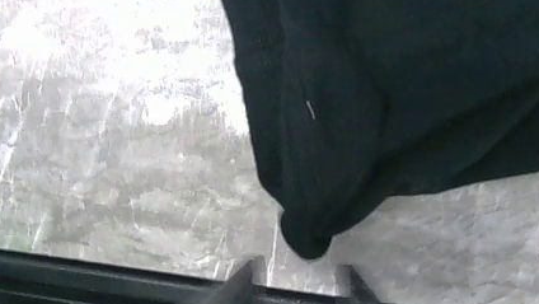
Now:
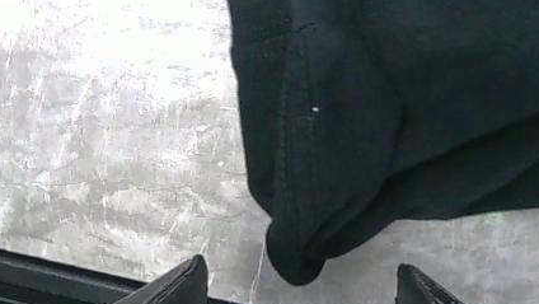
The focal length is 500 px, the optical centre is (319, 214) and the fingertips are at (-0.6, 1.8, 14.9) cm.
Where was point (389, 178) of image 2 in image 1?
[378, 162]
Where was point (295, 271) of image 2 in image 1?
[307, 252]
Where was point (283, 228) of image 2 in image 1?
[294, 214]
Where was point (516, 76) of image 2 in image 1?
[478, 64]
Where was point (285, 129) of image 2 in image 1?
[286, 126]
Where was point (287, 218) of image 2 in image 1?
[296, 204]
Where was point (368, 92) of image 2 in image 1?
[353, 89]
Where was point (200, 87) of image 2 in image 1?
[209, 95]
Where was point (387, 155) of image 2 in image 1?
[374, 142]
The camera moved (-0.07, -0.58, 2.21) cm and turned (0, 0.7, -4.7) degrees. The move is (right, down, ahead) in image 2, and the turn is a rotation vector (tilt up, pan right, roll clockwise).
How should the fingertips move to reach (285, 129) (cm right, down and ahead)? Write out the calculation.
In image 1: (286, 126)
Lens distortion: small
Without the rotation = (286, 126) rotated by (0, -0.7, 4.7) degrees = (287, 123)
Shift in y = 123 - 129 = -6 px, too small to triangulate
Estimated depth ≈ 14.7 cm
Right of the camera = (x - centre x) × depth / focal length = (285 - 319) × 14.7 / 500 = -1.0 cm
Down from the camera = (y - centre y) × depth / focal length = (129 - 214) × 14.7 / 500 = -2.5 cm
Offset = (right, down, depth) - fingertips = (-1.0, -2.5, 14.7) - (-0.6, 1.8, 14.9) = (-0.4, -4.3, -0.2) cm
Between the fingers? no
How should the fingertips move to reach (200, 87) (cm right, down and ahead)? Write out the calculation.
In image 1: (209, 95)
Lens distortion: small
Without the rotation = (209, 95) rotated by (0, -0.7, 4.7) degrees = (213, 86)
Shift in x = 213 - 200 = 13 px
Pixels from centre = 213 - 319 = -106 px
Depth = (focal length × move right - pixels from centre × move ahead) / shift = (500 × (-0.07) - (-106) × 2.21) / 13 = (-35 - (-234.26)) / 13 = 199.26 / 13 = 15.3 cm
Right of the camera = (x - centre x) × depth / focal length = (200 - 319) × 15.3 / 500 = -3.6 cm
Down from the camera = (y - centre y) × depth / focal length = (87 - 214) × 15.3 / 500 = -3.9 cm
Offset = (right, down, depth) - fingertips = (-3.6, -3.9, 15.3) - (-0.6, 1.8, 14.9) = (-3.0, -5.7, 0.4) cm
Between the fingers? no
